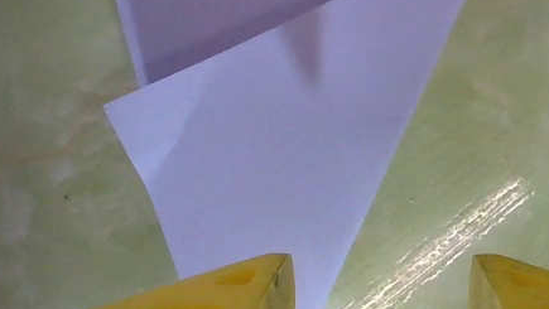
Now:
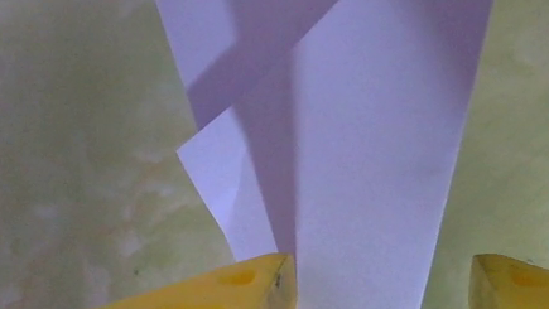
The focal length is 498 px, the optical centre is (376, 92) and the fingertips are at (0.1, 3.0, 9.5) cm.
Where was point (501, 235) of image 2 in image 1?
[393, 180]
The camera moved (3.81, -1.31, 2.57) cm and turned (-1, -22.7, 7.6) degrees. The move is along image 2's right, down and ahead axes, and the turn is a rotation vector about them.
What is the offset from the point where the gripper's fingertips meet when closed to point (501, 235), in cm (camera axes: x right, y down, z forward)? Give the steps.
Match in image 1: (393, 180)
Lens distortion: small
Without the rotation = (393, 180) rotated by (1, 22.7, -7.6) degrees = (616, 162)
Disparity in x = 616 − 501 = 115 px
Pixels from centre = 616 − 376 = 240 px
Depth = (focal length × move right − pixels from centre × move ahead) / disparity = (498 × 3.81 − 240 × 2.57) / 115 = (1897.38 − 616.8) / 115 = 1280.58 / 115 = 11.1 cm
Right of the camera = (x − centre x) × depth / focal length = (501 − 376) × 11.1 / 498 = 2.8 cm
Down from the camera = (y − centre y) × depth / focal length = (235 − 92) × 11.1 / 498 = 3.2 cm
Offset = (right, down, depth) − fingertips = (2.8, 3.2, 11.1) − (0.1, 3.0, 9.5) = (2.7, 0.2, 1.6) cm
Between the fingers? maybe
